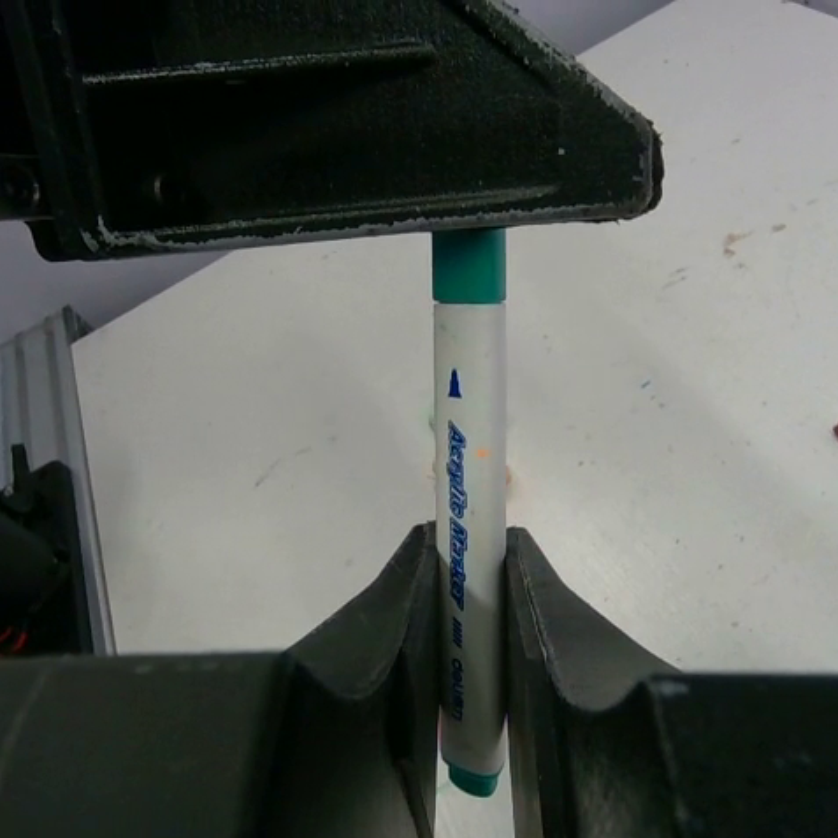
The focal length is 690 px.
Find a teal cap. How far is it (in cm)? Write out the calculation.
Location: (469, 259)
Edge pixels: (433, 266), (505, 266)
Size in pixels = 505 - 433 = 72 px
Physical size ≈ 1.1 cm
Depth = focal length · physical size / size in pixels = 690 · 1.1 / 72 = 10.5 cm
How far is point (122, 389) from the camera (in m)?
0.543
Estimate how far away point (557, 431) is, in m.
0.408
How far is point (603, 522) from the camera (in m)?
0.367
